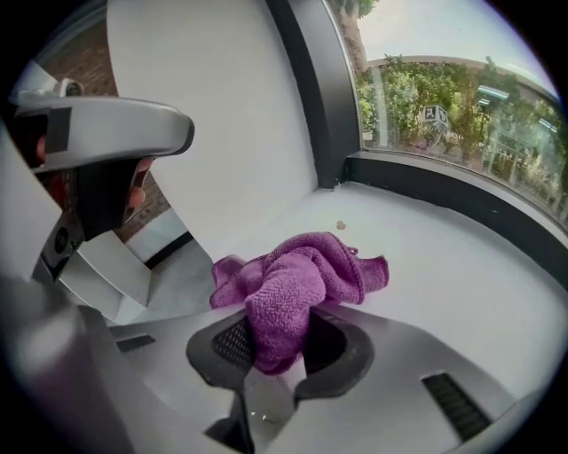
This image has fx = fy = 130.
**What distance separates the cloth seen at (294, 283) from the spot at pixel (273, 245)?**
approximately 4.2 inches

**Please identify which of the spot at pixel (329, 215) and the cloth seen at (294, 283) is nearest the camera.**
the cloth seen at (294, 283)

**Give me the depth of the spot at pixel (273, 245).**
approximately 7.3 inches

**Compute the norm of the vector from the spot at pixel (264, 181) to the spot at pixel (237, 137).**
approximately 2.9 inches

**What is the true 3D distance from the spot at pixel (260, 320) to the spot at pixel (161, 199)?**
approximately 46.3 inches

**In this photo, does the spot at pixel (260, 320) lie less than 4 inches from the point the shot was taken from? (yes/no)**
yes

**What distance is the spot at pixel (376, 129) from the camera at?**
approximately 8.5 inches

